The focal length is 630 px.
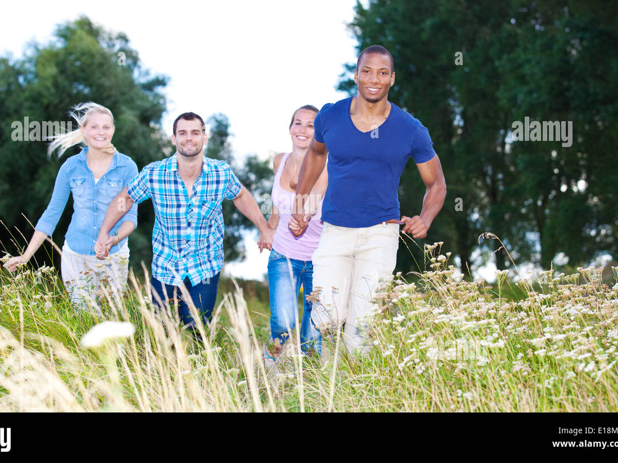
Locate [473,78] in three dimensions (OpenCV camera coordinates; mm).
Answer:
(5892, -5465, 22678)

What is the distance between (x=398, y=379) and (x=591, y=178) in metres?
18.5

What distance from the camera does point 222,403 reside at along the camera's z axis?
3.83 meters

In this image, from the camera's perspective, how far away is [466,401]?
152 inches

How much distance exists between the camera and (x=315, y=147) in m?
4.92

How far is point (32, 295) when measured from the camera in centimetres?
564

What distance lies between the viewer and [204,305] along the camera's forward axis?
217 inches

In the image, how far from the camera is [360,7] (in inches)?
1063

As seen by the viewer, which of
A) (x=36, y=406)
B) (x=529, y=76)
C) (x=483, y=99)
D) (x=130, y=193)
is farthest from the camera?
(x=483, y=99)

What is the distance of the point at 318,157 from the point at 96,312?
7.57 ft

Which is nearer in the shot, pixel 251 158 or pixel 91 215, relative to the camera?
pixel 91 215

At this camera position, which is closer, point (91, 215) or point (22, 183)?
point (91, 215)

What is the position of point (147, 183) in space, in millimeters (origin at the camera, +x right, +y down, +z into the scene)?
(-1376, -407, 5322)

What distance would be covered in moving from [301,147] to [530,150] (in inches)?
709

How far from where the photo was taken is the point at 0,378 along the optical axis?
376 cm

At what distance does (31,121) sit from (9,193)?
103 inches

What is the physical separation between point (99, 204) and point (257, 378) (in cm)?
222

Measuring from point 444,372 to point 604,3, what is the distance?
1770cm

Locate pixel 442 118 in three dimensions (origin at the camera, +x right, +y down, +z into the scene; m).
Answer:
(5.14, -4.36, 24.42)

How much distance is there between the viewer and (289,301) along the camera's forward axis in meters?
5.23

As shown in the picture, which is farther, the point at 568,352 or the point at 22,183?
the point at 22,183

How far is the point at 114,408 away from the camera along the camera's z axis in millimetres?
3519

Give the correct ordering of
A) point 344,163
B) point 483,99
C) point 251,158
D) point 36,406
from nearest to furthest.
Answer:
point 36,406
point 344,163
point 483,99
point 251,158
